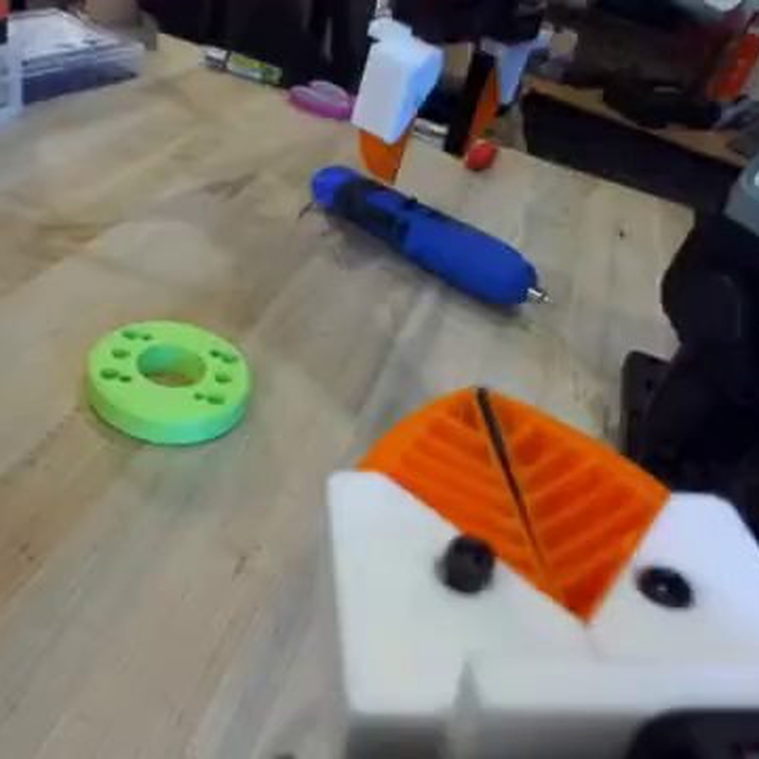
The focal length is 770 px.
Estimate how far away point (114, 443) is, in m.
0.391
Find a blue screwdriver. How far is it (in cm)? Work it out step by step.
Pixel: (452, 249)
Edges: (313, 181), (547, 298)
Apparent span = √((547 − 313)² + (298 − 181)²) = 262 px
Physical span ≈ 21.4 cm
Distance = focal length × physical span ÷ apparent span = 770 × 21.4 ÷ 262 = 62.9 cm
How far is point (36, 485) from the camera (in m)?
0.359
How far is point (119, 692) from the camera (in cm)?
28.9
